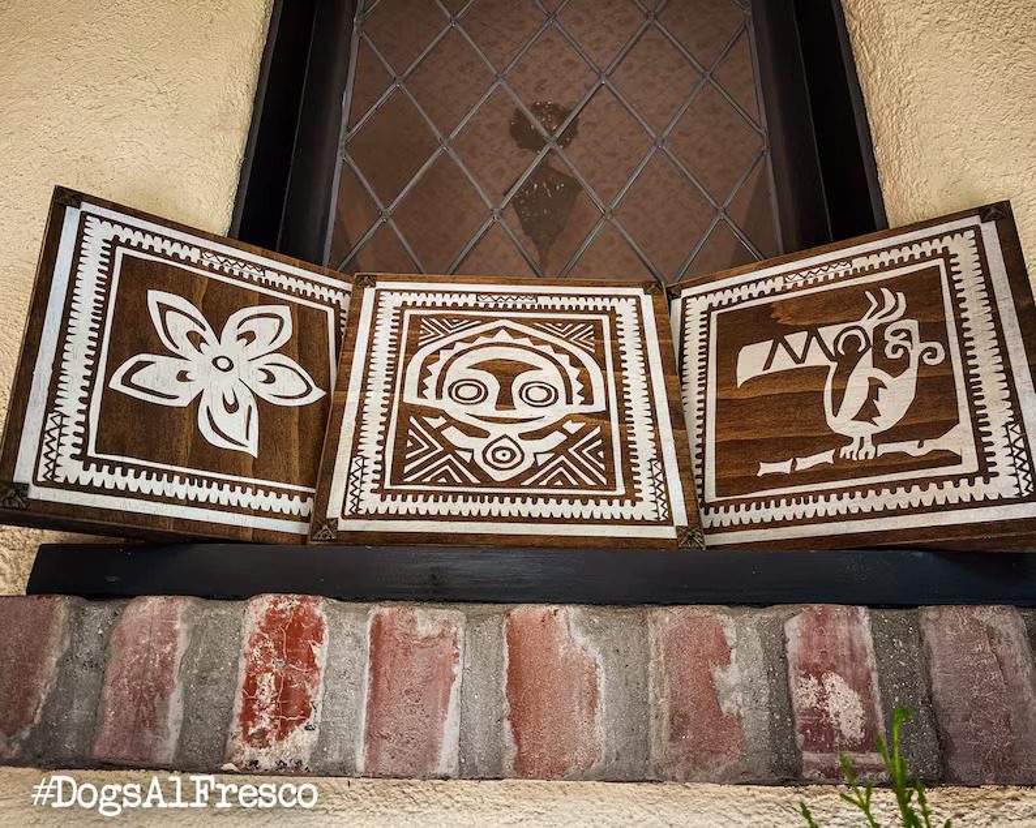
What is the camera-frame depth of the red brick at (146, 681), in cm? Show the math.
Edge pixels: (160, 597), (133, 765)
True size parallel to the image plane ≈ 16.4 cm
Apparent size = √((160 - 133)² + (765 - 597)²) = 170 px
Focal length ≈ 790 px
Depth = focal length · true size / apparent size = 790 · 16.4 / 170 = 76.2 cm
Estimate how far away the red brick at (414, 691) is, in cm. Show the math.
Edge pixels: (418, 607), (409, 777)
True size parallel to the image plane ≈ 16.3 cm
Apparent size = √((418 - 409)² + (777 - 607)²) = 170 px
Depth = focal length · true size / apparent size = 790 · 16.3 / 170 = 75.7 cm
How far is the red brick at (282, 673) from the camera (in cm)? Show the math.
Edge pixels: (289, 595), (269, 772)
True size parallel to the image plane ≈ 17.0 cm
Apparent size = √((289 - 269)² + (772 - 595)²) = 178 px
Depth = focal length · true size / apparent size = 790 · 17.0 / 178 = 75.4 cm
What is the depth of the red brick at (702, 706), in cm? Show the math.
Edge pixels: (694, 608), (699, 781)
True size parallel to the image plane ≈ 16.5 cm
Apparent size = √((699 - 694)² + (781 - 608)²) = 173 px
Depth = focal length · true size / apparent size = 790 · 16.5 / 173 = 75.3 cm
